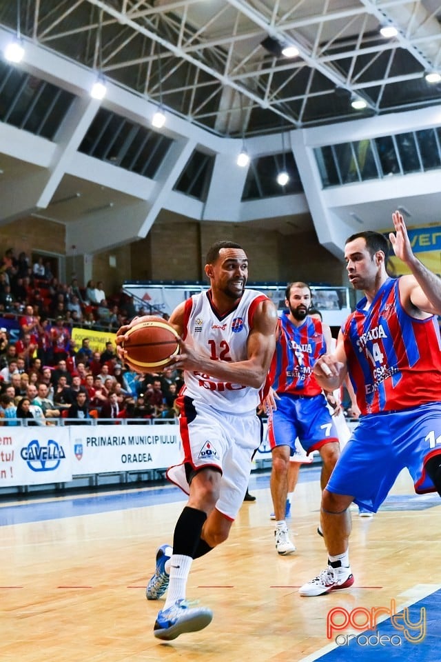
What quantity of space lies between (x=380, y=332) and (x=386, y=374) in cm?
25

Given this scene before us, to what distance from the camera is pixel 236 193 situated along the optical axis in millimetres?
33906

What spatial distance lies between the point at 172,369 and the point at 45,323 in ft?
56.2

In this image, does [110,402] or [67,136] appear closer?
[110,402]

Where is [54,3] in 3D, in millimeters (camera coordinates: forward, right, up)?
(23000, -4617, 9091)

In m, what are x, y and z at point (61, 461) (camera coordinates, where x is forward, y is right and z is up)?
(14.49, -2.78, -2.28)

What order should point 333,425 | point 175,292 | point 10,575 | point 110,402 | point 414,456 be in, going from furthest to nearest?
1. point 175,292
2. point 110,402
3. point 333,425
4. point 10,575
5. point 414,456

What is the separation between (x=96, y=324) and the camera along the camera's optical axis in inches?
957

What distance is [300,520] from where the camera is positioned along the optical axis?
9.48m

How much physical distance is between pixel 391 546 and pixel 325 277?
99.3ft

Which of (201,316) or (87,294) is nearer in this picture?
(201,316)

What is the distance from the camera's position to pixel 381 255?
4.98 meters

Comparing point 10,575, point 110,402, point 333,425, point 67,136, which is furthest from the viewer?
point 67,136

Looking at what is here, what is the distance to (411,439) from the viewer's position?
4484 mm

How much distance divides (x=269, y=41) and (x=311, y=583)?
22294mm

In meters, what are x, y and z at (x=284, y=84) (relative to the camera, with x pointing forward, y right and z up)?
(28.88, 2.24, 8.58)

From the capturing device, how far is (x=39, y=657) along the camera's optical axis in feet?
12.7

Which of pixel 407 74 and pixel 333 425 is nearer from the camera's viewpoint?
pixel 333 425

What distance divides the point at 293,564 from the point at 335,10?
22382 mm

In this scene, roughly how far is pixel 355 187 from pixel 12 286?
1485 centimetres

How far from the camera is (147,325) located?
14.6 feet

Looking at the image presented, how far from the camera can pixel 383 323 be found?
4.79m

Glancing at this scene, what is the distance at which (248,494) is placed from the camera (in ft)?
41.6
